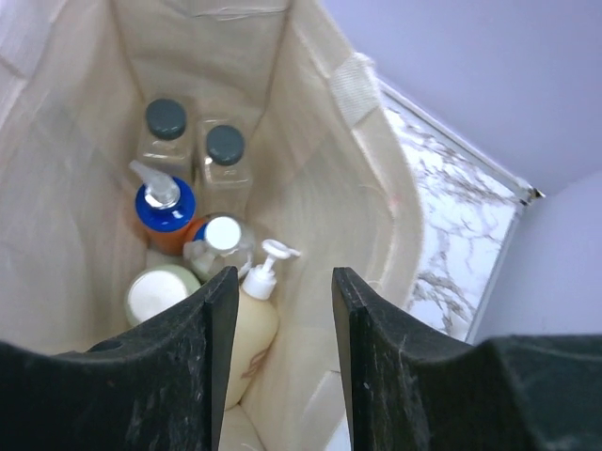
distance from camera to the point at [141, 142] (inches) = 13.0
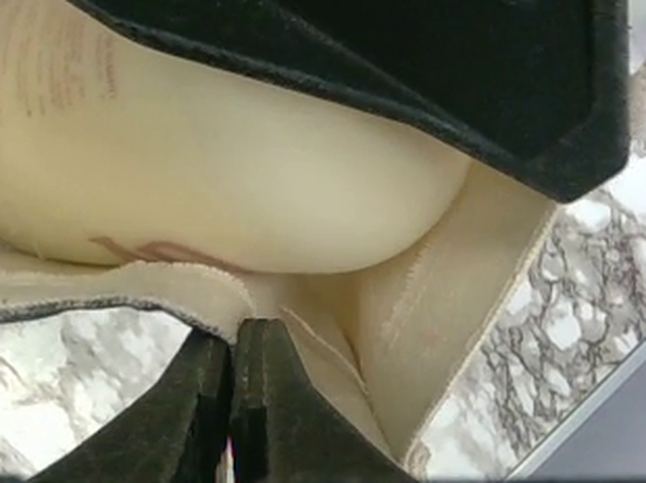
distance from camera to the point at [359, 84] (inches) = 4.2
